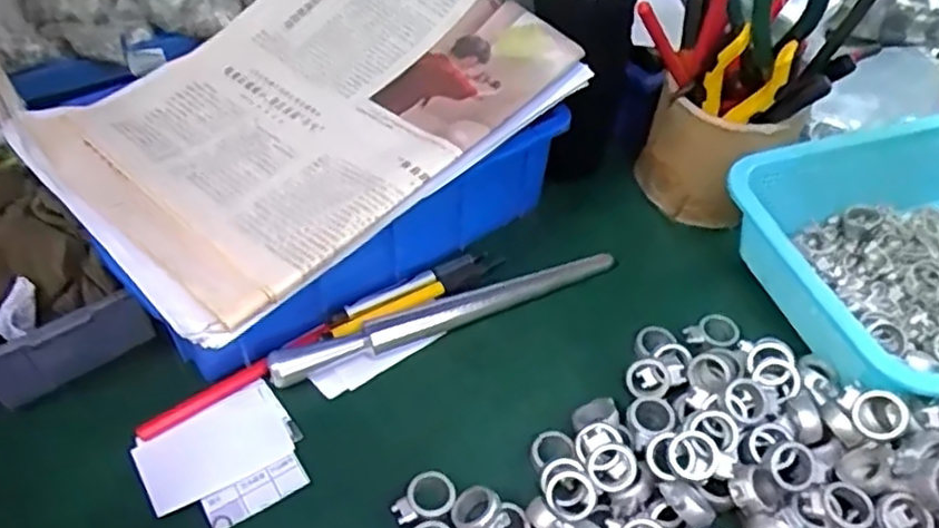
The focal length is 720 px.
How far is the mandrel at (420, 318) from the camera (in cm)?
47.5
